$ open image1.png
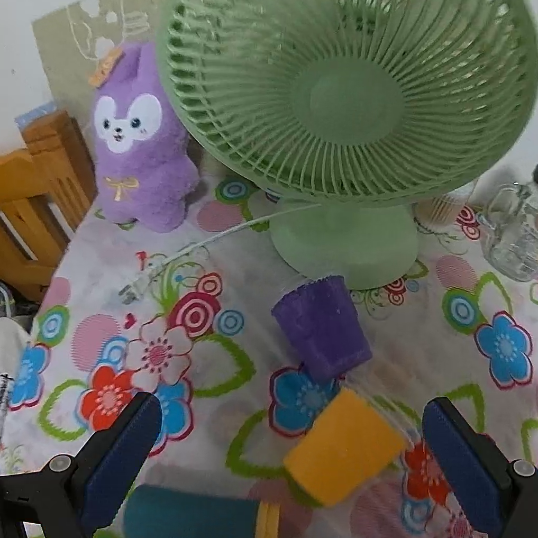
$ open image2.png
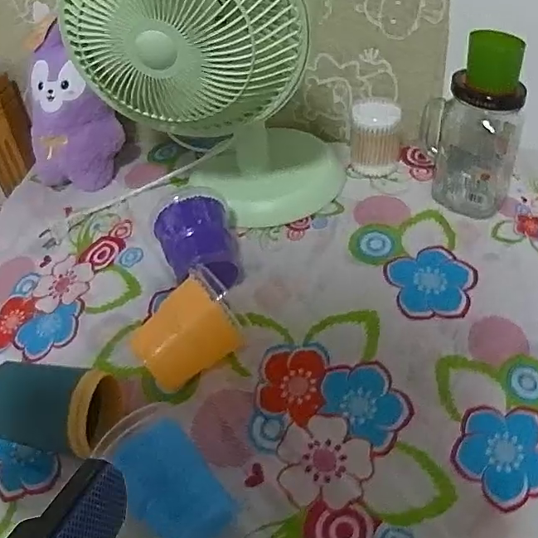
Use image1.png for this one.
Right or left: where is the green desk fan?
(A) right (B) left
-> A
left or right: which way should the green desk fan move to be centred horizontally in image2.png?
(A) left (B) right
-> B
